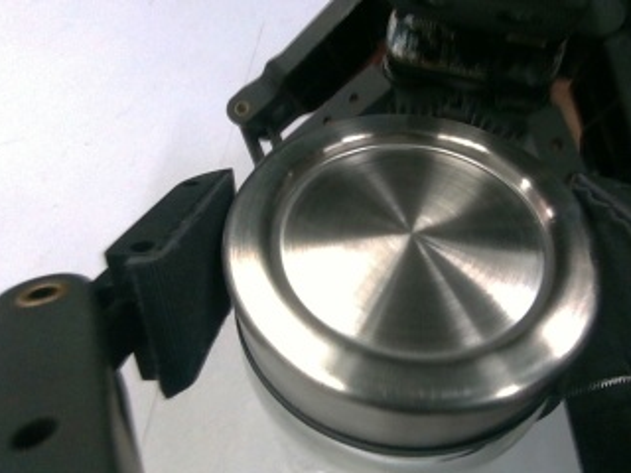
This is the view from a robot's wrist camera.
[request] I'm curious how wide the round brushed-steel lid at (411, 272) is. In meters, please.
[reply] Approximately 0.069 meters
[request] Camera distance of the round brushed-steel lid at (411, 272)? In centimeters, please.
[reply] Approximately 8.1 centimeters
